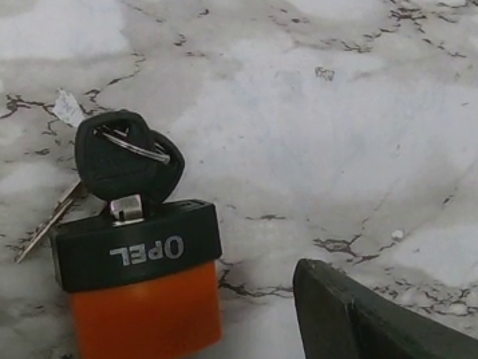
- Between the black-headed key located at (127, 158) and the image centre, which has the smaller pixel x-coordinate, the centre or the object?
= the object
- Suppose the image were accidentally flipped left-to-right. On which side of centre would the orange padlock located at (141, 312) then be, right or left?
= right
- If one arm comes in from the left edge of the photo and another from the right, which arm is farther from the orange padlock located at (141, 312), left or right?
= right
